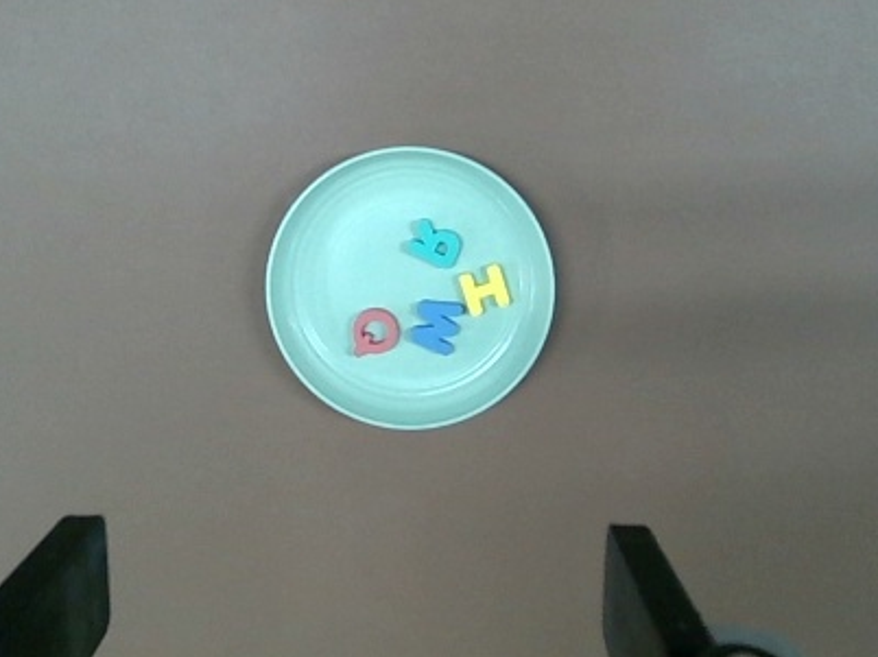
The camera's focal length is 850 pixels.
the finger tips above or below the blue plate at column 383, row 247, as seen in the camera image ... below
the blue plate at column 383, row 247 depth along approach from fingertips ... 44 cm
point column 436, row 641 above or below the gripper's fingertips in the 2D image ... below
